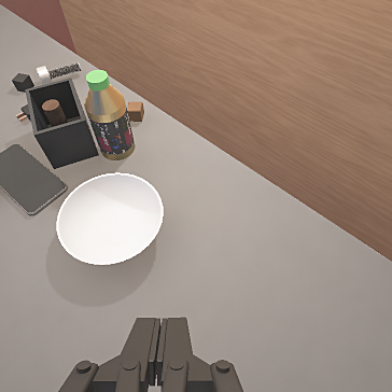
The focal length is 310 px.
Seen from the wrist camera, the bottle sits off the gripper axis vertically, at 13.8 cm up.
With the gripper as reference, the bin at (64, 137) sits to the left.
In the pointing direction, the distance still to close between the jaws and the bowl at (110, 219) is 32.6 cm.
For pointing at the bin, the required shift in the wrist image is up.
The image puts the bottle at a depth of 45.7 cm.
Projected onto the approach axis, the distance from the fingertips to the bin comes to 36.2 cm.
